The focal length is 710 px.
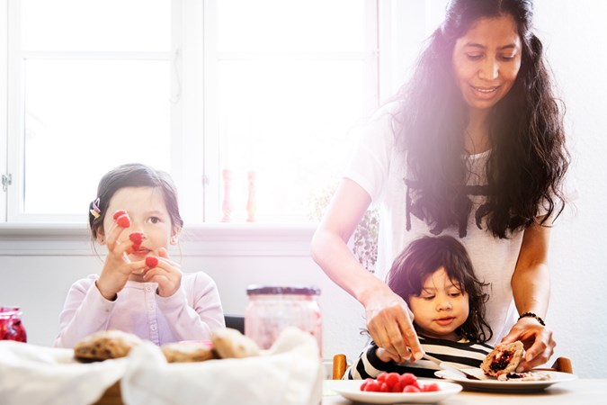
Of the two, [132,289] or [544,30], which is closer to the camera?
[132,289]

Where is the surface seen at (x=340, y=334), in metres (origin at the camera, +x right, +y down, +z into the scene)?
(0.13, 0.47, 2.54)

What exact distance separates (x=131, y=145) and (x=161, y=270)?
4.50 feet

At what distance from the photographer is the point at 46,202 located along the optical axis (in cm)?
286

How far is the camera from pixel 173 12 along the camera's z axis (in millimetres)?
2842

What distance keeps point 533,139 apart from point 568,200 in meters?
0.19

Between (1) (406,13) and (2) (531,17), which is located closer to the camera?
(2) (531,17)

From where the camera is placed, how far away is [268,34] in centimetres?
293

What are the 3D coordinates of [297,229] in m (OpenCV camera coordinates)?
(-0.02, 0.09, 2.52)

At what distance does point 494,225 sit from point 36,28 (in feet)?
6.91

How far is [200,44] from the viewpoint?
284cm

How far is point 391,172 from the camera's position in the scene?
1.77 meters

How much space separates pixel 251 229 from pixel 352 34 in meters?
0.96

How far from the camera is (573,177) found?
8.42 feet

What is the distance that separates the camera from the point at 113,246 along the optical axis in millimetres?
1472

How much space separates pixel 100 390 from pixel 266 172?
230 cm

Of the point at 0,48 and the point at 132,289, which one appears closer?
the point at 132,289

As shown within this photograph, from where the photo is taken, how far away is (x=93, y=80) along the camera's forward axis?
289 cm

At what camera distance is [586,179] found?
8.42 feet

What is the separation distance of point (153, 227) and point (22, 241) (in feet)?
3.39

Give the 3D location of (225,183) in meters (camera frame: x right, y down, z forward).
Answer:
(-0.30, -0.07, 2.69)
